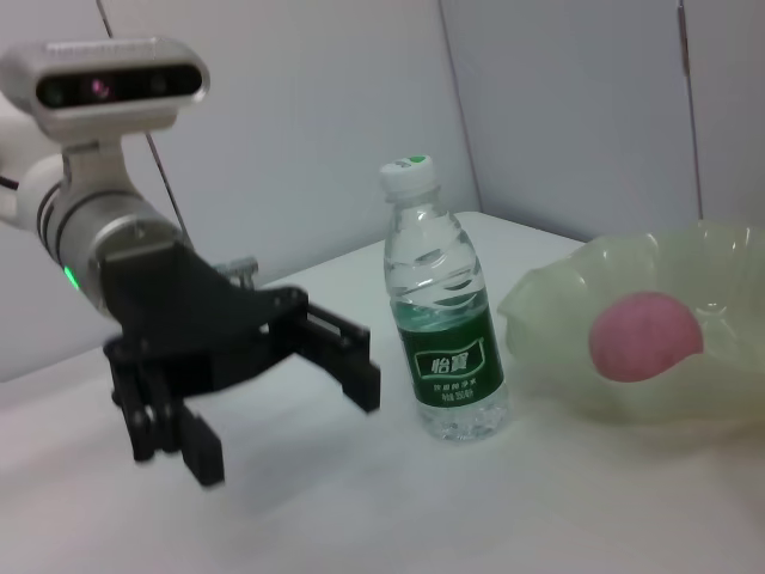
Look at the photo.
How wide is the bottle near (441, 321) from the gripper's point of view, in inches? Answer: 2.3 in
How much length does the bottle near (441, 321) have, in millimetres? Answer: 180 mm
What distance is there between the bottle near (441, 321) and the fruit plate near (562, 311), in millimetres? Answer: 154 mm
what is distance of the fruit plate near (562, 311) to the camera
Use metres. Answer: 0.540 m
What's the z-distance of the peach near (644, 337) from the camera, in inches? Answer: 16.7 in
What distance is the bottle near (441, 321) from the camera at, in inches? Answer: 16.6 in
